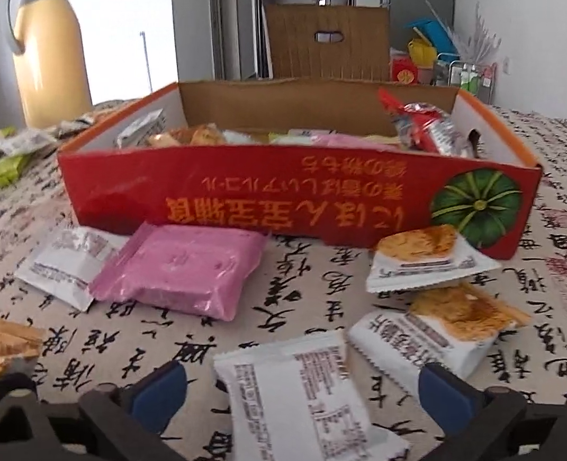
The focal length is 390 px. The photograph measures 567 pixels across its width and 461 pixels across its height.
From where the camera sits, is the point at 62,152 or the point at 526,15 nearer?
the point at 62,152

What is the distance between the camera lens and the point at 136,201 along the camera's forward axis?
0.839 feet

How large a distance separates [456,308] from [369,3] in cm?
472.5

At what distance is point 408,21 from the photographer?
2560 millimetres

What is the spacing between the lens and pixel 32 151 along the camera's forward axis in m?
0.454

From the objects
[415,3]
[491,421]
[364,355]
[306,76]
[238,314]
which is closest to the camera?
[491,421]

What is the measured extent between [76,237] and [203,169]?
0.102 m

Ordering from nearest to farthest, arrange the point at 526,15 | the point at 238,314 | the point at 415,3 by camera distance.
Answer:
the point at 238,314
the point at 526,15
the point at 415,3

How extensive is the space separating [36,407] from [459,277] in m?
0.168

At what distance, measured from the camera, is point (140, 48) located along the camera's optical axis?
2.511 metres

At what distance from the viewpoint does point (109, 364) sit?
177mm

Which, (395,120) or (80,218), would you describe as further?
(395,120)

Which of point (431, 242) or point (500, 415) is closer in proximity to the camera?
point (500, 415)

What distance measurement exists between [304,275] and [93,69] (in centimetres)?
309.8

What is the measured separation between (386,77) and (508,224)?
1.060 m

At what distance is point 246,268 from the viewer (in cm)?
21.0

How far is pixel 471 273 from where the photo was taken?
0.164 meters

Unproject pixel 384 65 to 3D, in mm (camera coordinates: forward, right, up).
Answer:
(1132, 305, 523)

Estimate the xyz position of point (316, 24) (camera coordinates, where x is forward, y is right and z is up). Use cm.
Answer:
(108.8, 9.1, 63.5)

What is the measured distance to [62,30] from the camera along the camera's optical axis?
1.789 feet

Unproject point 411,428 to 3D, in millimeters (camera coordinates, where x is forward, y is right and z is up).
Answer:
(141, 52, -80)

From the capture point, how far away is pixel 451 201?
0.713ft

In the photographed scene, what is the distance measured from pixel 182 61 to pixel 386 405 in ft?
9.703
